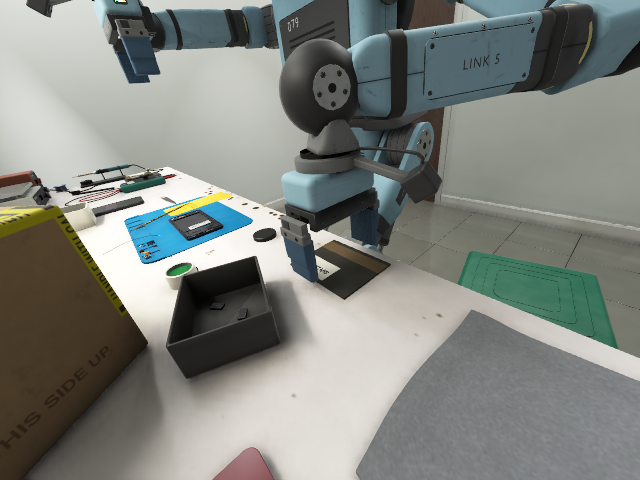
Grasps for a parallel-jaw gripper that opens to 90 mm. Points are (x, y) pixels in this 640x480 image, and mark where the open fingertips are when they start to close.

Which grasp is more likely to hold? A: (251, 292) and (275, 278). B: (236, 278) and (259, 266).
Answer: A

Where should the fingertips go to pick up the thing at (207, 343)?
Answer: [[250, 314], [287, 297]]

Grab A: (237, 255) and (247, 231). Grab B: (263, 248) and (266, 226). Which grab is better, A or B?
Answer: B

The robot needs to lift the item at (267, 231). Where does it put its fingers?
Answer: [[247, 240], [282, 232]]

